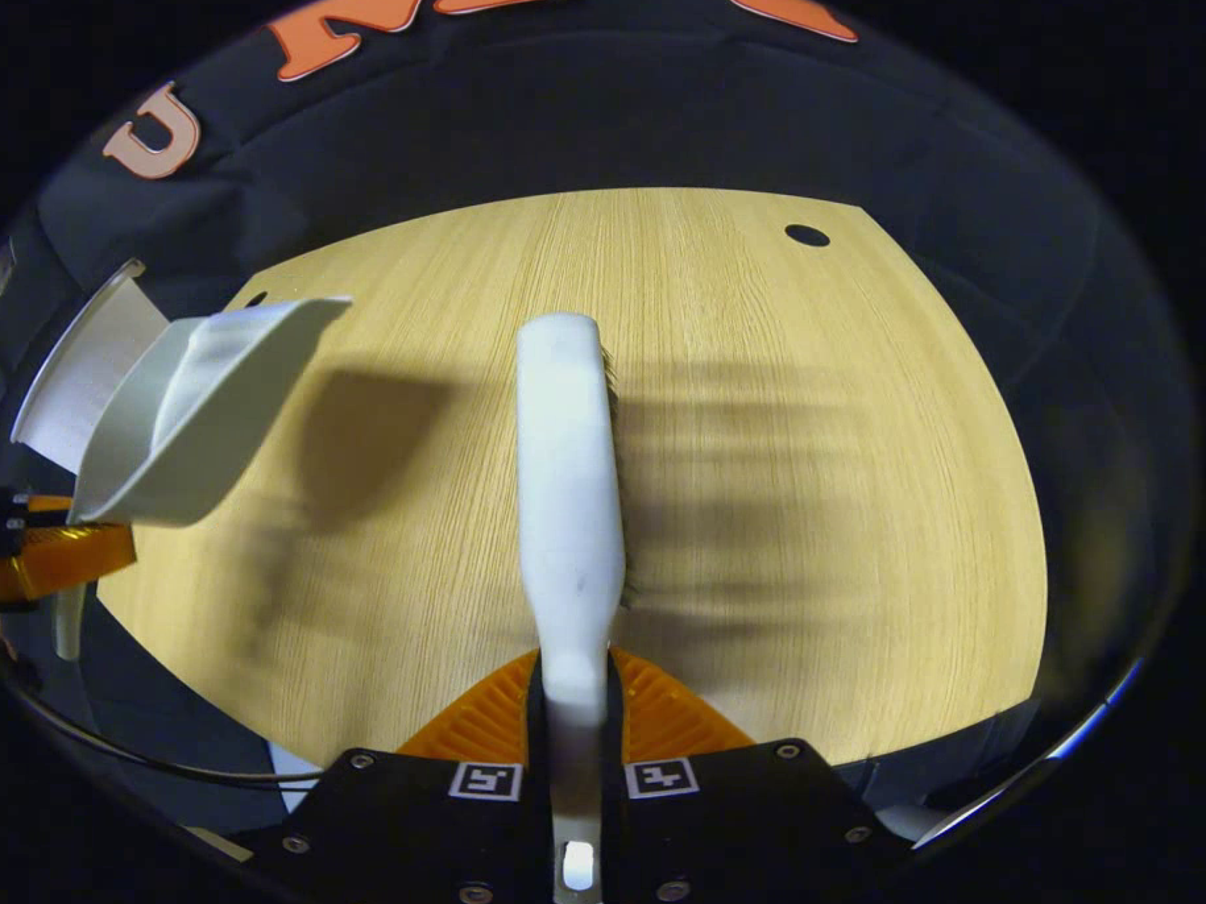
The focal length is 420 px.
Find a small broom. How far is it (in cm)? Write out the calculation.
Location: (570, 484)
Edges: (531, 610), (619, 605)
Apparent size = √((619 - 531)² + (610 - 605)²) = 88 px
Actual size ≈ 2.4 cm
Depth = focal length × actual size / apparent size = 420 × 2.4 / 88 = 11.5 cm
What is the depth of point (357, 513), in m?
0.249
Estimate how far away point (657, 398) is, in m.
0.245
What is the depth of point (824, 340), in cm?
24.1
